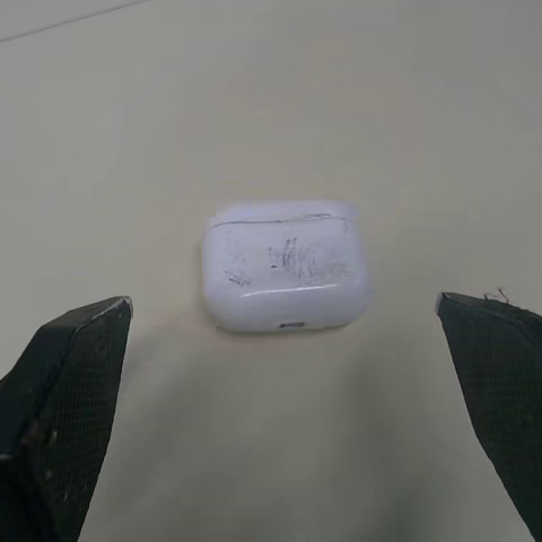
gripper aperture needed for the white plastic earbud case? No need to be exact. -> 45 mm
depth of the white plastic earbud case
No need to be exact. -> 119 mm
